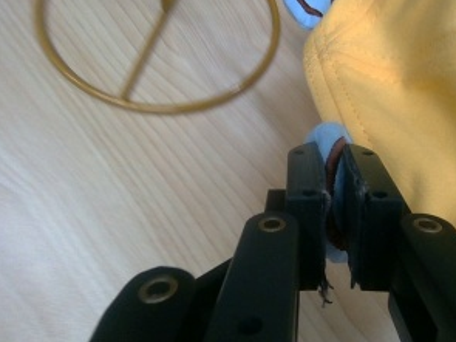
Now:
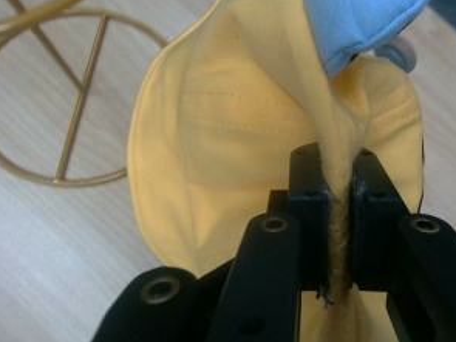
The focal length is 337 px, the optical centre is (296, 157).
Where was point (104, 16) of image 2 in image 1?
out of view
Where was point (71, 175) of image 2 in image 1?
[136, 97]
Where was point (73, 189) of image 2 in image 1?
[135, 113]
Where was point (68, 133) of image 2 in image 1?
[141, 51]
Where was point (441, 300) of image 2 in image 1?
on the gripper
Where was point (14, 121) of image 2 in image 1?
[83, 27]
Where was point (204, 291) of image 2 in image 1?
on the gripper
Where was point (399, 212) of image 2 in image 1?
on the gripper
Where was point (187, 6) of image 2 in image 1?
out of view
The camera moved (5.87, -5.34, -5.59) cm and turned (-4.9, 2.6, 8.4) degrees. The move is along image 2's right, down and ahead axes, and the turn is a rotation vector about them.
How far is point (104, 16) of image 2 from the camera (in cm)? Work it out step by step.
Match in image 1: out of view, so can't triangulate
Estimated depth ≈ 30.0 cm
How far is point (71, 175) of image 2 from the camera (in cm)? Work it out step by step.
Match in image 1: (136, 97)
Lens distortion: small
Corrected for the turn = (136, 97) rotated by (4.9, -2.6, -8.4) degrees = (104, 91)
Parallax in y = 91 - 175 = -84 px
Pixels from centre = 91 - 157 = -66 px
Depth = (focal length × move down - pixels from centre × move ahead) / parallax = (337 × (-5.34) - (-66) × (-5.59)) / (-84) = (-1799.58 - 368.94) / (-84) = -2168.52 / (-84) = 25.8 cm
